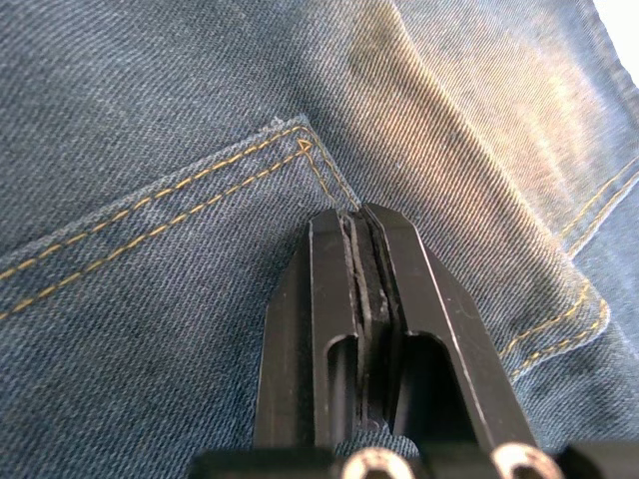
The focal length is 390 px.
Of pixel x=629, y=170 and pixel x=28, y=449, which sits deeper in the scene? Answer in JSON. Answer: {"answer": "pixel x=629, y=170"}
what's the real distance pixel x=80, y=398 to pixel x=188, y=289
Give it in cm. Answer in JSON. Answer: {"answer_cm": 2.8}
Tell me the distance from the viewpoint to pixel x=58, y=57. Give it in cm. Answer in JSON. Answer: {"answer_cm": 8.2}
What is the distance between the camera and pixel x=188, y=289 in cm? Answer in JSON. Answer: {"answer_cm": 8.4}
